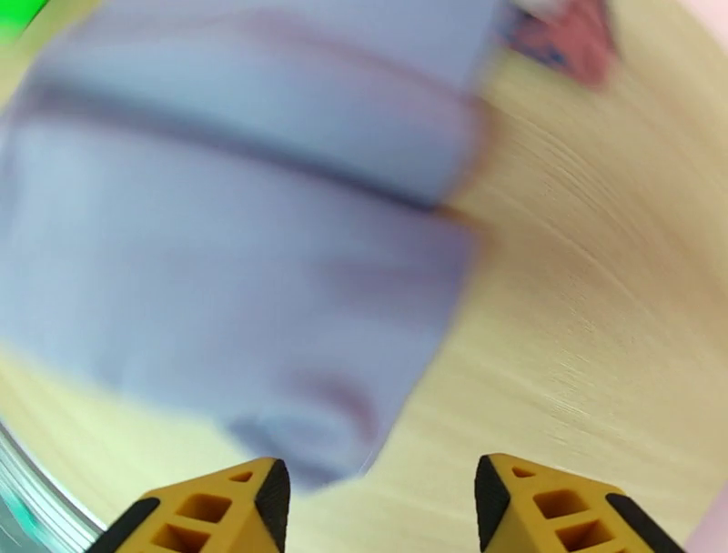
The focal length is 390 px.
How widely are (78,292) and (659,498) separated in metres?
0.480

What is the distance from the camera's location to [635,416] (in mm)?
203

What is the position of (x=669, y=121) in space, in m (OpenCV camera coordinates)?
(0.213, -0.119, 0.188)

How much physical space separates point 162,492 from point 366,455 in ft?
0.510

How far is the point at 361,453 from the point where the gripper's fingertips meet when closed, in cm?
12.4

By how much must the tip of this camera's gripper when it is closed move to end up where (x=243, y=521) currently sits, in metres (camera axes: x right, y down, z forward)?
(-0.028, -0.004, -0.030)

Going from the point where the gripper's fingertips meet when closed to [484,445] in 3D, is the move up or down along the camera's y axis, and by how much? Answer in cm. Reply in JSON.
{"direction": "down", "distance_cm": 4.4}

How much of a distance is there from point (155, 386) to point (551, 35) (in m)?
0.318

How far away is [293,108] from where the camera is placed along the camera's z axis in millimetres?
192

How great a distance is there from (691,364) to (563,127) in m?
0.196

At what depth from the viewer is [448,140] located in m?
0.192

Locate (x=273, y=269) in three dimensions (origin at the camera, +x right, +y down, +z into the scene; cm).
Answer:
(-5.4, -0.9, 19.8)

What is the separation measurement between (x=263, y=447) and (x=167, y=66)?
25.0cm

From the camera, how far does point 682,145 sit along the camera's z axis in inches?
7.46

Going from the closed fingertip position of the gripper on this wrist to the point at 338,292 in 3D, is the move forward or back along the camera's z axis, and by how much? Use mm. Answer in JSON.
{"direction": "forward", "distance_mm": 108}

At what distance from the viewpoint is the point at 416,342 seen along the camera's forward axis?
200 mm

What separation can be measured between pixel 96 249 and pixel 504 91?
0.272 m

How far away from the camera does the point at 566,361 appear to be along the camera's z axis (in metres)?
0.201

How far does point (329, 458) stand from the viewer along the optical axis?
0.205 m

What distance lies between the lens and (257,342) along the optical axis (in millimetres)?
200

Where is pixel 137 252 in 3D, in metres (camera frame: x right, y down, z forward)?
(-0.144, -0.021, 0.197)

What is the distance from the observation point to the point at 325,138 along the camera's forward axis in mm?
193
